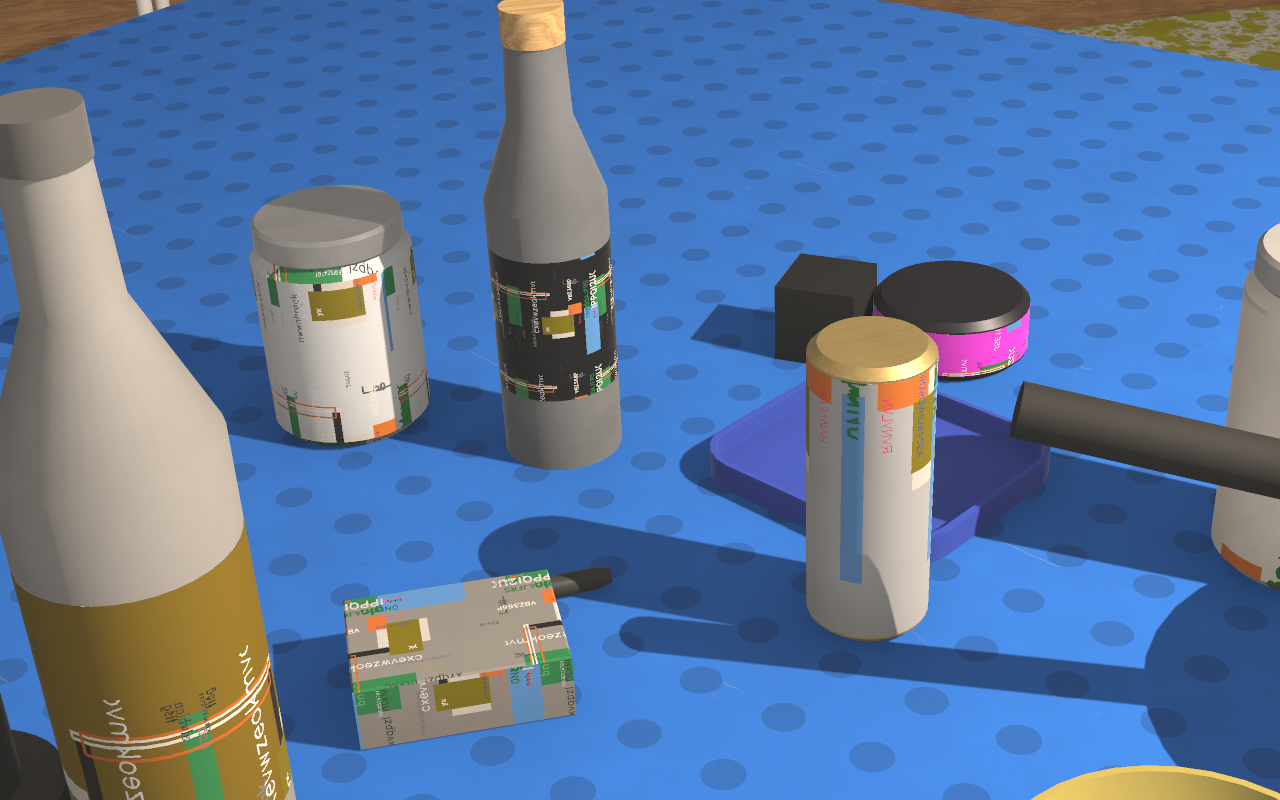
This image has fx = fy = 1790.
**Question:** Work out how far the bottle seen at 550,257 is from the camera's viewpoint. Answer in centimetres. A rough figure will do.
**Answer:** 84 cm

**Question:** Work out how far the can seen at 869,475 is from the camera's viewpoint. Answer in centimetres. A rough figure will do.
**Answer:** 72 cm

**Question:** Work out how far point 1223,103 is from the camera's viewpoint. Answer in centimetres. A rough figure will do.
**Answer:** 130 cm

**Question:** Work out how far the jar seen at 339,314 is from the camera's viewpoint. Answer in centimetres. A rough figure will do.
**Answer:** 89 cm

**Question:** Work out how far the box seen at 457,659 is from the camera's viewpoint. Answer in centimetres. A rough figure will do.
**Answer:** 72 cm

